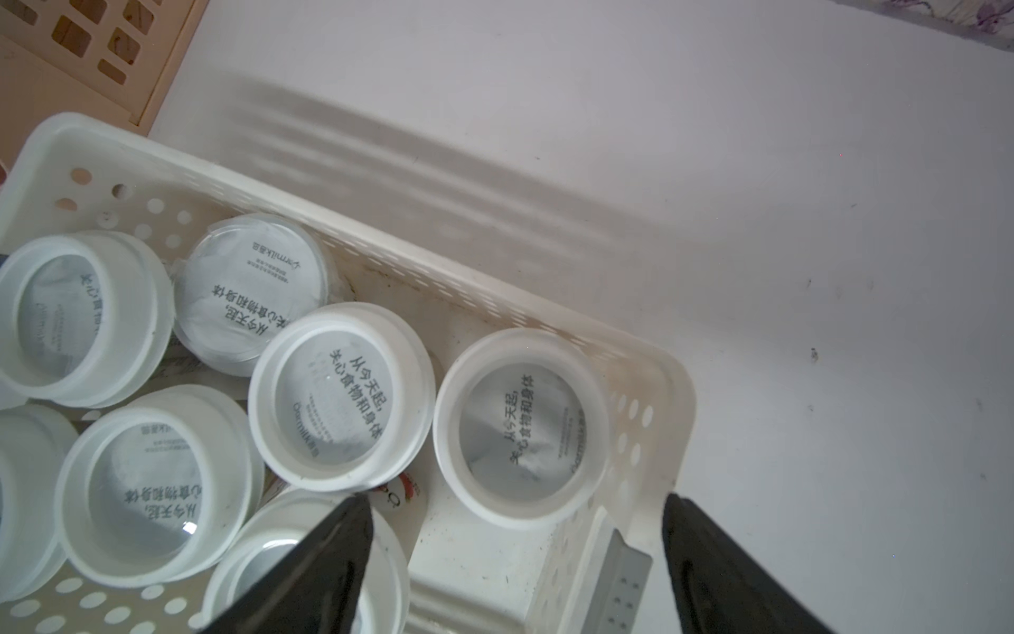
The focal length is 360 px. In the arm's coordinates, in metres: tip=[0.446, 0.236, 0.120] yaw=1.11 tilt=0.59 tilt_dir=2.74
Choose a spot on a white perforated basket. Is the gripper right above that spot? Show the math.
White perforated basket: at (93, 177)
Where the gripper would land: (516, 469)
Offset right in the picture ≈ -0.203 m
Offset up in the picture ≈ 0.119 m
Picture right, in the arm's axes = (cos(yaw), sin(yaw)) = (cos(1.11), sin(1.11)) = (0.445, 0.896)
Picture up, in the arm's axes = (-sin(yaw), cos(yaw)) = (-0.896, 0.445)
Move = offset right × picture right + offset up × picture up = -0.203 × (0.445, 0.896) + 0.119 × (-0.896, 0.445) = (-0.197, -0.129) m
Goal = tip + move = (0.446, 0.236) + (-0.197, -0.129) = (0.249, 0.107) m
Length of the move = √((-0.197)² + (-0.129)²) = 0.235 m
Lined up (within 0.02 m)? 0.235 ≥ 0.02, so no
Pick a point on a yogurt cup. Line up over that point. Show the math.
Yogurt cup: at (523, 406)
Where the gripper would land: (516, 469)
Offset right in the picture ≈ 0.002 m
Offset up in the picture ≈ 0.022 m
Picture right, in the arm's axes = (cos(yaw), sin(yaw)) = (cos(1.11), sin(1.11)) = (0.445, 0.896)
Picture up, in the arm's axes = (-sin(yaw), cos(yaw)) = (-0.896, 0.445)
Move = offset right × picture right + offset up × picture up = 0.002 × (0.445, 0.896) + 0.022 × (-0.896, 0.445) = (-0.019, 0.012) m
Goal = tip + move = (0.446, 0.236) + (-0.019, 0.012) = (0.427, 0.248) m
Length of the move = √((-0.019)² + 0.012²) = 0.022 m
Lined up to begin with (within 0.02 m)? 0.022 ≥ 0.02, so no
